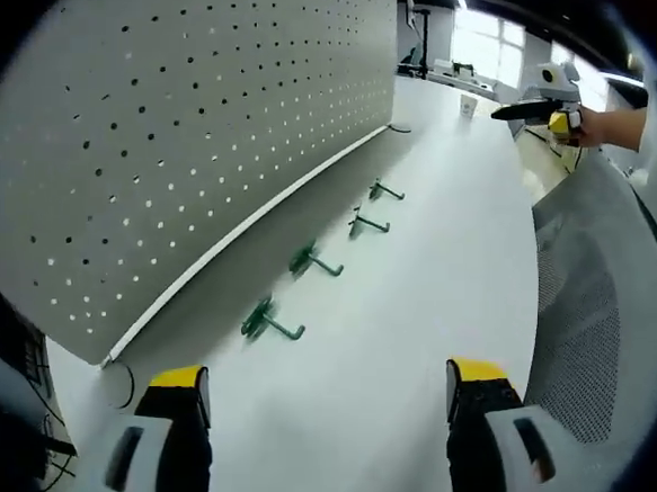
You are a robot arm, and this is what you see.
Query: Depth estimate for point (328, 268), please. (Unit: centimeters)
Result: 23.2 cm
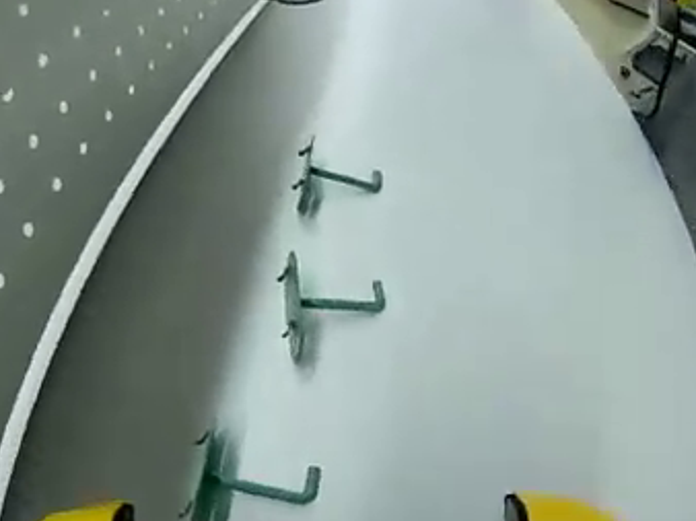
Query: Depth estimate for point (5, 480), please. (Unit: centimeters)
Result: 12.5 cm
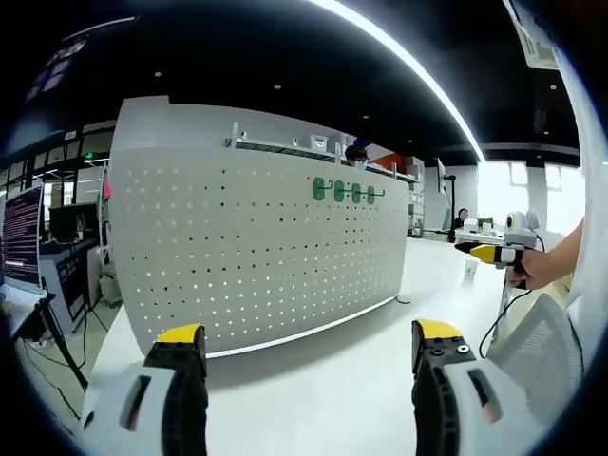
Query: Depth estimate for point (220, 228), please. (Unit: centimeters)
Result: 29.5 cm
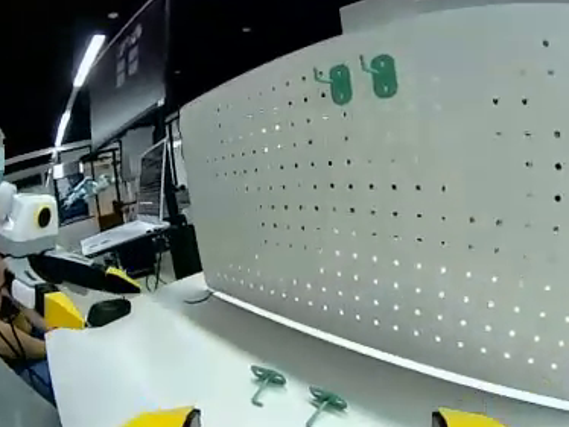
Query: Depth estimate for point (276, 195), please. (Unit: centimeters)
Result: 42.4 cm
